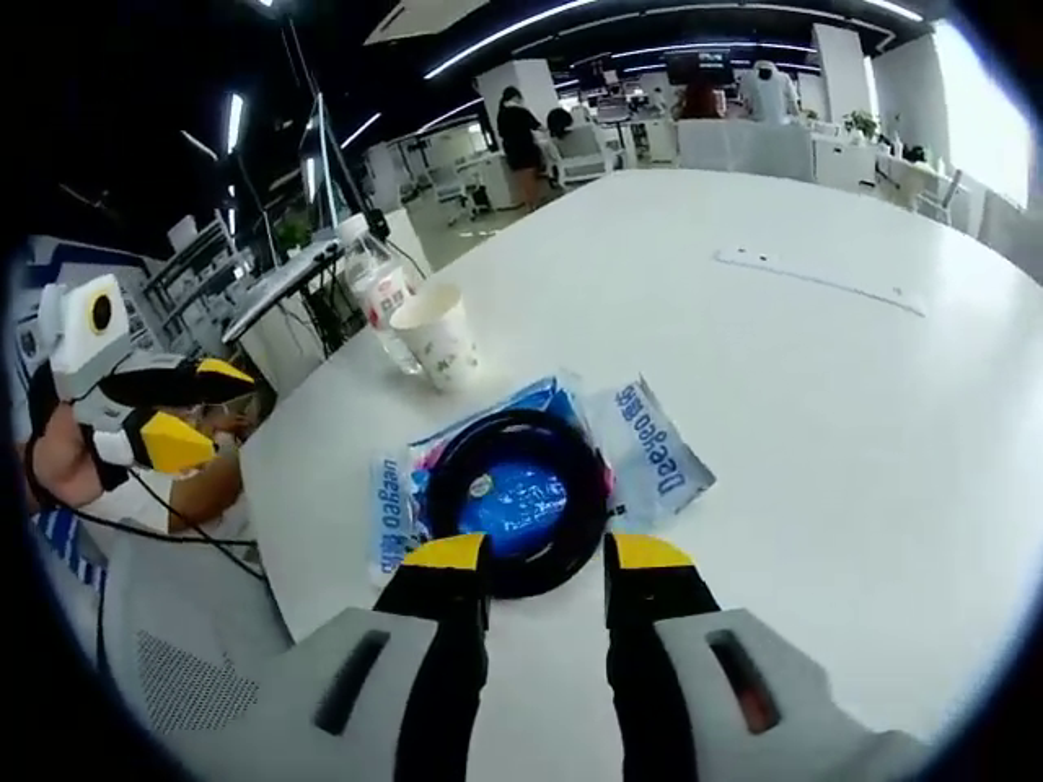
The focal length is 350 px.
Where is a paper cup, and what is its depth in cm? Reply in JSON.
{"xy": [432, 326], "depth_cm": 25.8}
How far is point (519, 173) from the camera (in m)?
3.254
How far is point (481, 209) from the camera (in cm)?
412.8
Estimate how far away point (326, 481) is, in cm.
27.4
